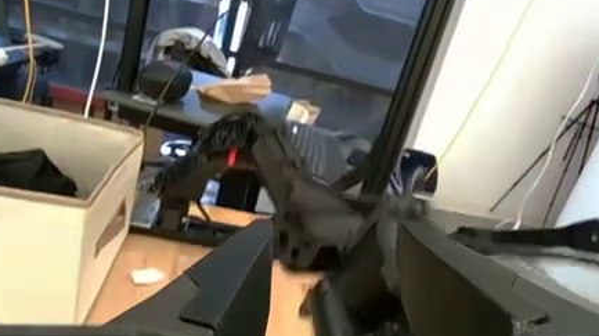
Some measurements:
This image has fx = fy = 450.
Measured from the camera, the spot at pixel (536, 108) is 2.8 metres away.
The straight-line distance between the spot at pixel (190, 123) and the spot at pixel (560, 89) is 2.5 metres.
From where the picture was taken, the spot at pixel (560, 89) is about 2.8 metres away.
The distance from the camera to the spot at pixel (476, 151) is 2.9 metres.
In this photo, of the spot at pixel (190, 123) and the spot at pixel (484, 25), the more distant one is the spot at pixel (484, 25).
In the real scene, the spot at pixel (476, 151) and the spot at pixel (533, 57) are separated by 0.7 metres, point to point.
Going straight from the spot at pixel (536, 108) to the spot at pixel (484, 25) covers 0.6 metres.
In camera coordinates, the spot at pixel (533, 57) has a depth of 2.7 metres.
